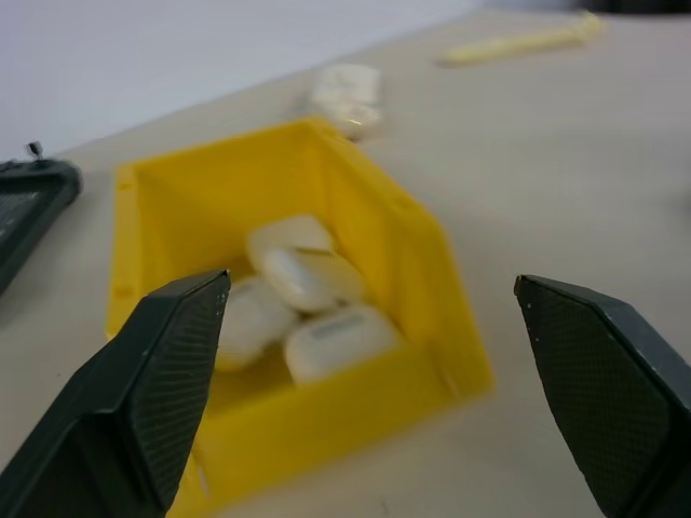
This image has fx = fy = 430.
Given 40 centimetres, is the surface at (x=138, y=128) nearer the camera than that? Write 1 for yes and 0 for no. -> 0
What's the depth of the surface at (x=338, y=134) in this frame? Roughly is fine. -> The surface at (x=338, y=134) lies at roughly 24 centimetres from the camera.
Tell me the distance from the camera to the surface at (x=340, y=223). Roughly is fine. -> The estimated depth of the surface at (x=340, y=223) from the camera is 25 centimetres.
Where along the depth axis is the surface at (x=164, y=474), counting from the camera? Roughly is fine. -> In camera coordinates, the surface at (x=164, y=474) has a depth of 7 centimetres.
I'd like the distance from the camera to the surface at (x=441, y=278). Roughly is fine. -> The surface at (x=441, y=278) has a depth from the camera of 15 centimetres.
Compute the depth of the surface at (x=465, y=389) in camera coordinates. Roughly is fine. -> The surface at (x=465, y=389) lies at roughly 14 centimetres from the camera.
What's the distance from my viewpoint to the surface at (x=279, y=413)? Roughly is fine. -> Relative to the camera, the surface at (x=279, y=413) sits at a depth of 13 centimetres.
